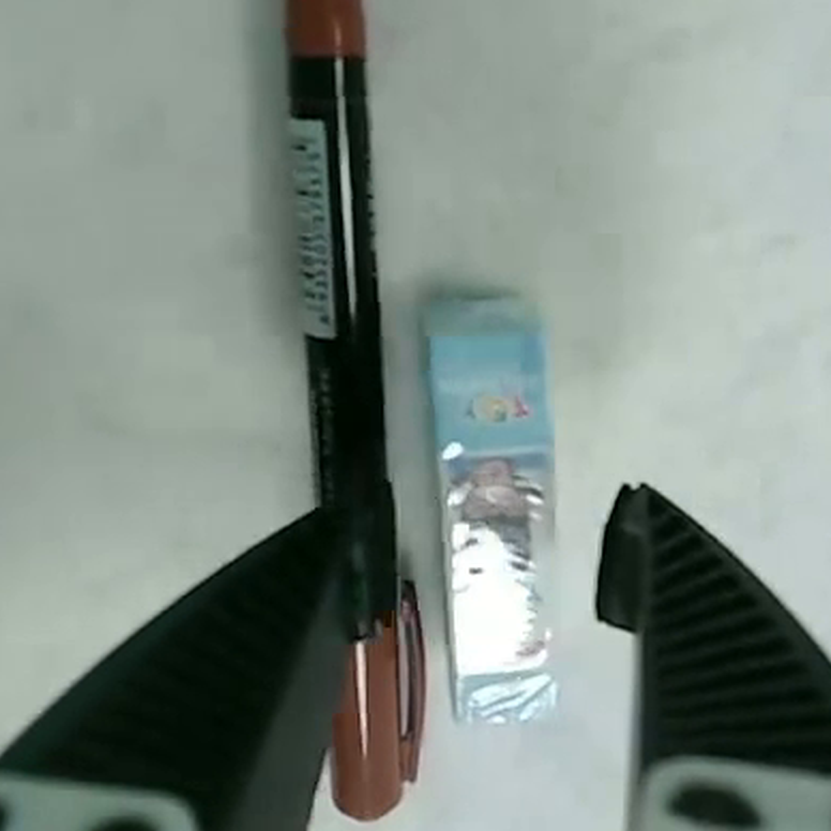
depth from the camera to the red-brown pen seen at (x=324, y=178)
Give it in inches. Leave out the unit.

5.2

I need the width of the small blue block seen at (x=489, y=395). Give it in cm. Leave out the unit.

1.7

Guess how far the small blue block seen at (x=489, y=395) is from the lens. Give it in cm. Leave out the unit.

14.1

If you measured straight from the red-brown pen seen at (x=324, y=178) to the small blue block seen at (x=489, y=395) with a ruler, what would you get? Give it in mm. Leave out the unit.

39

